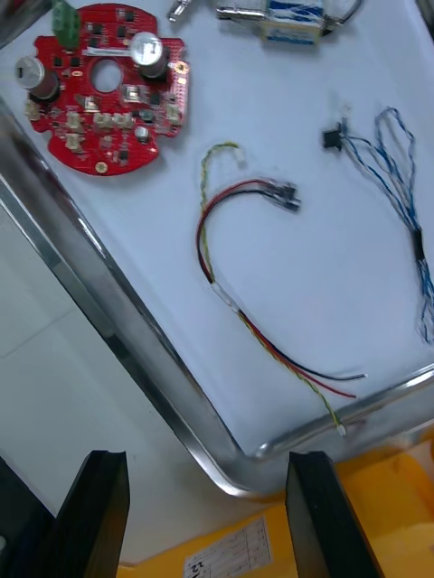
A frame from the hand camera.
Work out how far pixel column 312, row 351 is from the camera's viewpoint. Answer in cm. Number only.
23.2
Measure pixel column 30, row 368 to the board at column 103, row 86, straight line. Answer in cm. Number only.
19.8
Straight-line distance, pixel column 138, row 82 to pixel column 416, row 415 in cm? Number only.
25.1
